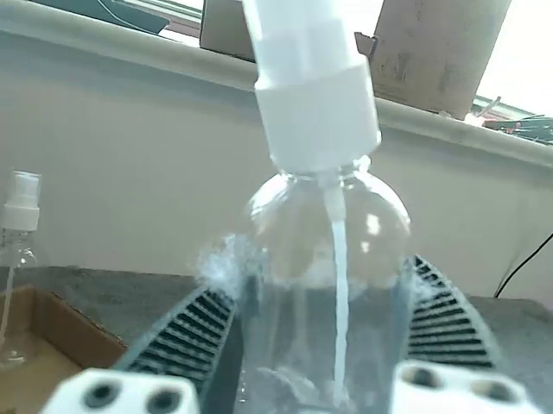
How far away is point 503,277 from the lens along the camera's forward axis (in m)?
0.660

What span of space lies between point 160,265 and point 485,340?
0.431 meters

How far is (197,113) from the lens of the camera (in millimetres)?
433

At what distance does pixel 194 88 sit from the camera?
424 millimetres

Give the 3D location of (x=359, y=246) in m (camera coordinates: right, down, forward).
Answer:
(0.020, 0.010, 0.093)

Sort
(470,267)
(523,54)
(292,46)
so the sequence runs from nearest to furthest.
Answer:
1. (292,46)
2. (470,267)
3. (523,54)

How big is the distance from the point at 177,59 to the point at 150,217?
0.177m

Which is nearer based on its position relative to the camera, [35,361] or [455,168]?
[35,361]

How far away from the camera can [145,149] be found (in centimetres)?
42.8

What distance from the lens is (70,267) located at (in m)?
0.438

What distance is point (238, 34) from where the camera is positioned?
398mm

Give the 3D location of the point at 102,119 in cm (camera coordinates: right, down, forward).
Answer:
(-18.1, -9.0, 40.7)

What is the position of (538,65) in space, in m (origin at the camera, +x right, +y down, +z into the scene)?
(0.547, -0.294, 0.812)

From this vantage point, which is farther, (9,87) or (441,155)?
(441,155)

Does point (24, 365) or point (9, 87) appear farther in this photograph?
point (9, 87)

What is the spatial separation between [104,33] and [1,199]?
200 millimetres

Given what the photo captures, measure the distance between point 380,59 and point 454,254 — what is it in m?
0.319

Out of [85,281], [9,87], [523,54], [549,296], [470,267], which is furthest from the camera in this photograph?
[523,54]

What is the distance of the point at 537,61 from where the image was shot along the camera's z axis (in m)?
0.808

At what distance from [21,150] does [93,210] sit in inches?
3.54

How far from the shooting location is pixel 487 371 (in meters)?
0.077

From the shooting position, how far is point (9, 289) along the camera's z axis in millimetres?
271

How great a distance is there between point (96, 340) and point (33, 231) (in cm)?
9.2
